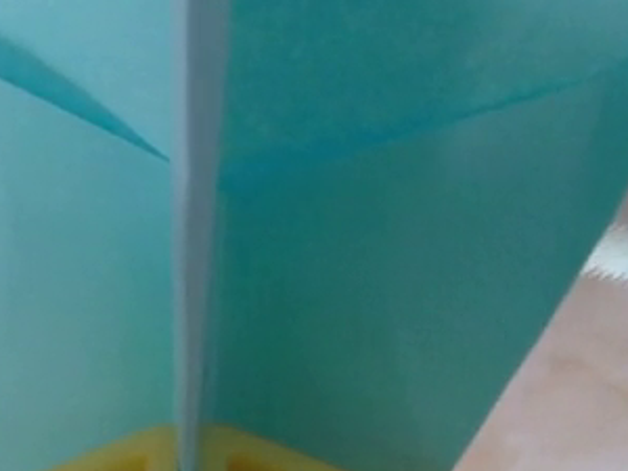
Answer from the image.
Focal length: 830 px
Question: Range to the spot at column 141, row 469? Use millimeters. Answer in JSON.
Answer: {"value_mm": 80}

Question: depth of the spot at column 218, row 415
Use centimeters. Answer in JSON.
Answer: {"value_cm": 9.8}

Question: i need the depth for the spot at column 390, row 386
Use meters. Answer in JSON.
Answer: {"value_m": 0.106}

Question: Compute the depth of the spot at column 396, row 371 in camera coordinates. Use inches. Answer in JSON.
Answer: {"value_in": 4.2}

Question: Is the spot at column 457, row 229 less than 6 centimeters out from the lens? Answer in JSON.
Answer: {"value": false}

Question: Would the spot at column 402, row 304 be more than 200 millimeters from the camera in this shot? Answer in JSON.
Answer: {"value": false}

